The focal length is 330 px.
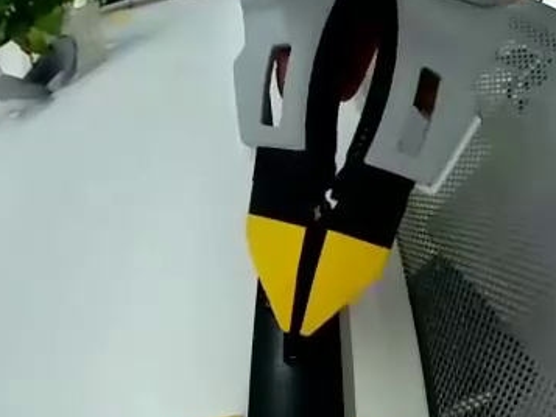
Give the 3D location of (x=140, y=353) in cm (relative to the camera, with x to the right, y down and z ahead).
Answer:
(-7.0, 7.0, 14.3)

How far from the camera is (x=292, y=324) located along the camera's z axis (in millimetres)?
125

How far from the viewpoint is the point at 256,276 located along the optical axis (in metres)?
0.173

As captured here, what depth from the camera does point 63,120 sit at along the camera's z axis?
0.354 metres

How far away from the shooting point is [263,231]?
0.113 meters

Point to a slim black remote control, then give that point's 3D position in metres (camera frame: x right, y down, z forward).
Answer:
(290, 394), at (0.004, 0.074, 0.117)

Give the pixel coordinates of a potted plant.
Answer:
(19, 3)

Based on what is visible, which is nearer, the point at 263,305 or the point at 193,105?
the point at 263,305

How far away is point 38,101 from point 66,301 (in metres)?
0.439

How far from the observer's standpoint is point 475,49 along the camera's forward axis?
0.078m

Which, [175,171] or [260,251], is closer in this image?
[260,251]

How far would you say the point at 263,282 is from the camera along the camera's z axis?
121mm

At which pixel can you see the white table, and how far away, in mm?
[49,310], 161 mm

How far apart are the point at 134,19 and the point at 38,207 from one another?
983mm

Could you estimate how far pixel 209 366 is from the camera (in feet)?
0.453

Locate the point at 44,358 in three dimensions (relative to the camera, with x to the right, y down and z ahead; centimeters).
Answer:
(-13.6, 7.8, 13.8)

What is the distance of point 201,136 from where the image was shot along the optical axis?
0.913 ft

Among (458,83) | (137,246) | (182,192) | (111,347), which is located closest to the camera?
(458,83)

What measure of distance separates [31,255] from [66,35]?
18.39 inches

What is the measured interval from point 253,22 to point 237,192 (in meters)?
0.135
